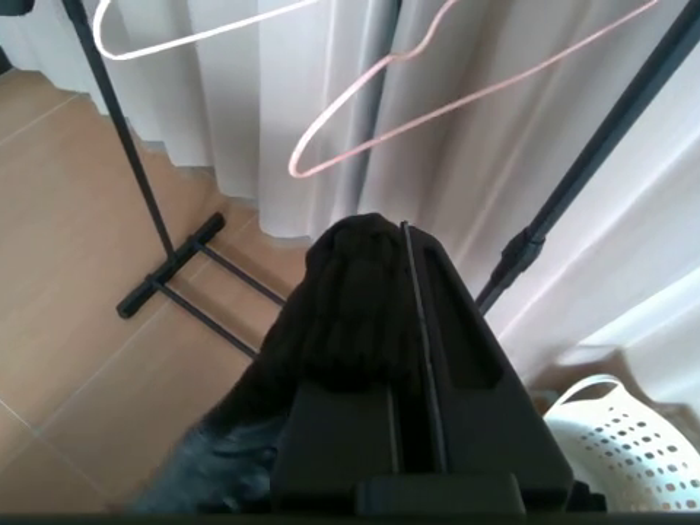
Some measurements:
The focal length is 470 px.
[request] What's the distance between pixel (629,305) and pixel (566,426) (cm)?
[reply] 38.7 cm
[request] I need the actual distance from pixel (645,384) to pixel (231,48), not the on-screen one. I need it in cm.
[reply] 110.1 cm
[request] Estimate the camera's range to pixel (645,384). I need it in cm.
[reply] 95.0 cm
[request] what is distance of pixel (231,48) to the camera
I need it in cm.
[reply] 100.1 cm
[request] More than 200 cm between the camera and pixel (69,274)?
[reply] no
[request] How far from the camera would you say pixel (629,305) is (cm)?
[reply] 81.5 cm
